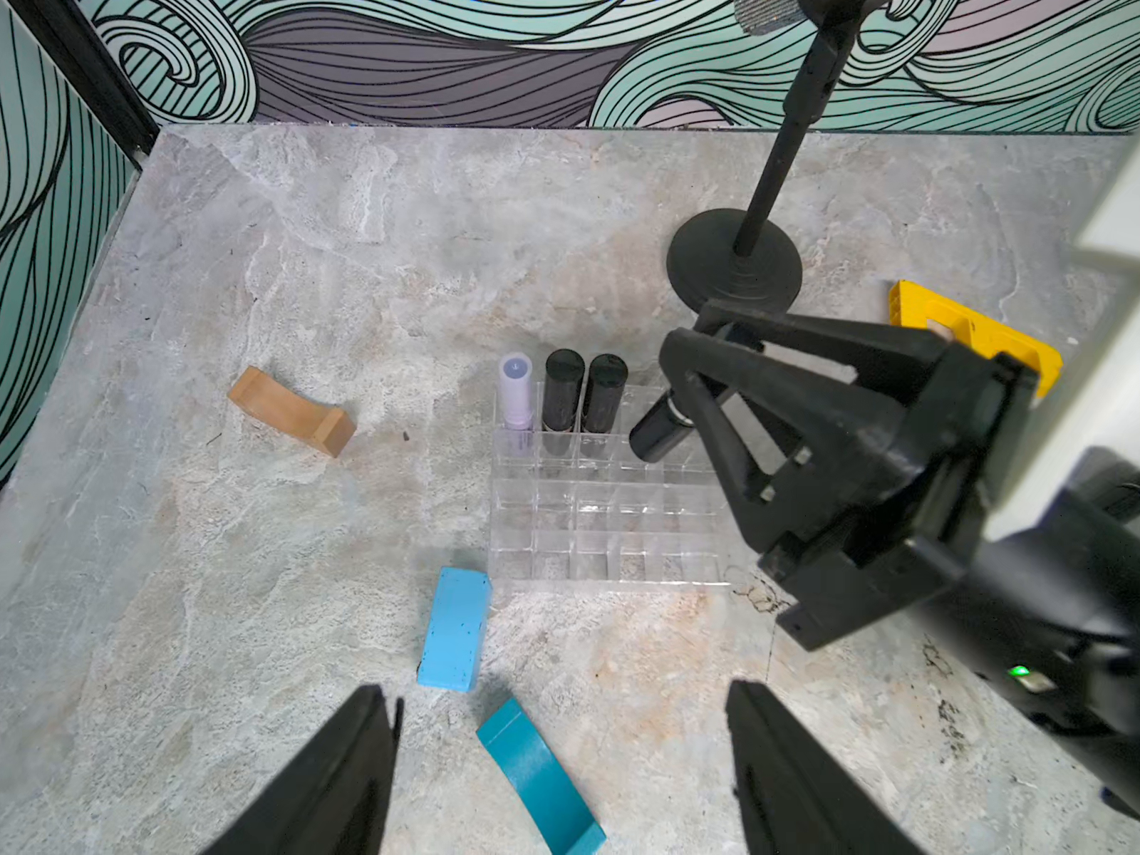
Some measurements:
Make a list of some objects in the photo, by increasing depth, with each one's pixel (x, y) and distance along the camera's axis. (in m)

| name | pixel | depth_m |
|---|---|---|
| blue block | [568, 826] | 0.236 |
| light purple tube | [516, 386] | 0.240 |
| blue block | [452, 650] | 0.252 |
| orange wooden block | [326, 429] | 0.309 |
| black microphone stand | [730, 254] | 0.394 |

